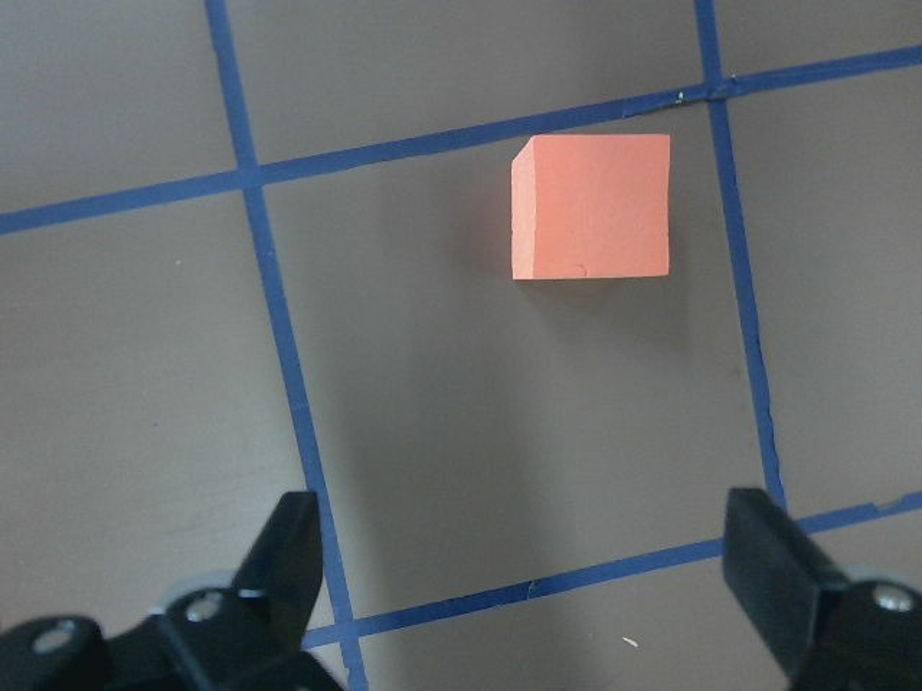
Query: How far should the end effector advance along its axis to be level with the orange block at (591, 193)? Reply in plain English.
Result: To be level with the orange block at (591, 193), the gripper must still advance 15.8 cm.
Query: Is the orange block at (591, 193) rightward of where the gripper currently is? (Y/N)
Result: Y
